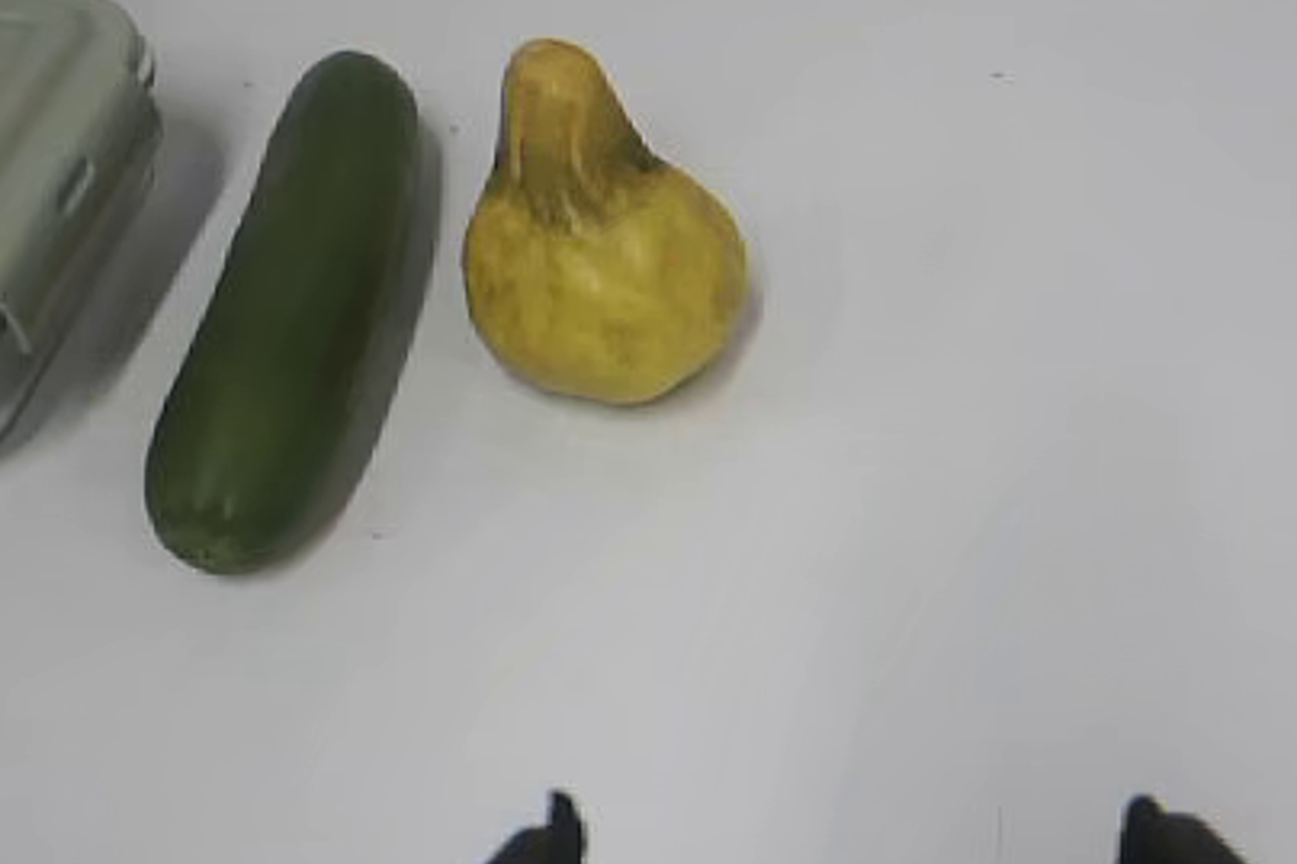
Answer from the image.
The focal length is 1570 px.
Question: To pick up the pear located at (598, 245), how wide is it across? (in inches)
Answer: 3in

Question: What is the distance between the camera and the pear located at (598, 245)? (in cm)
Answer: 39cm

